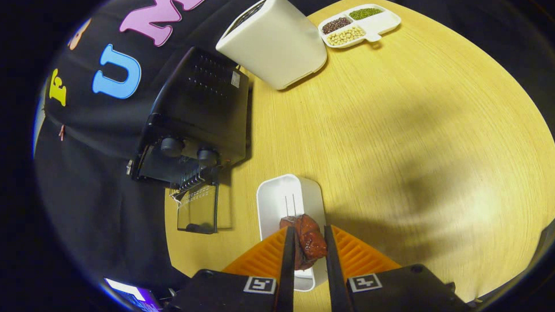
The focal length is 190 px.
Looking at this photo, is the white box at pixel [274, 39] farther from the camera than the worktop at pixel [420, 128]? -> Yes
i need the depth for the divided dish at pixel [360, 24]
Reply in plain English. -> 0.240 metres, roughly.
is the white tray at pixel [291, 208] nearer to camera compared to the point at [302, 106] -> Yes
If you measured from the camera, would the point at [378, 129] or the toaster oven at pixel [197, 117] be closer? Reply in plain English. -> The nearer one is the point at [378, 129].
Length of the straight line joining the white tray at pixel [291, 208] and the worktop at pixel [420, 128]? Reply in plain English. -> About 0.200 metres apart.
